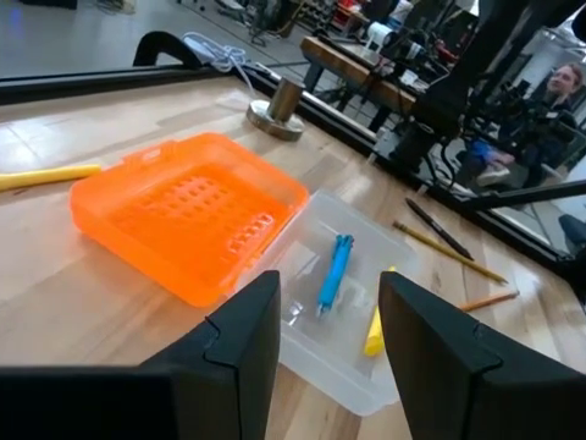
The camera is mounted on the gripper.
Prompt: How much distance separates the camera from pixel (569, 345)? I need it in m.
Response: 0.505 m

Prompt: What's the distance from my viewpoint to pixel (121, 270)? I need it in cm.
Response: 28.7 cm

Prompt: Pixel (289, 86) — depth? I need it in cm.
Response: 60.4 cm

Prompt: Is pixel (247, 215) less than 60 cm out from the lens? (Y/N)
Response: Y

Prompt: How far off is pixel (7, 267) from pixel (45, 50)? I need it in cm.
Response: 274.6 cm

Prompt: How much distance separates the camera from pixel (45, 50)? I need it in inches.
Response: 95.0 in

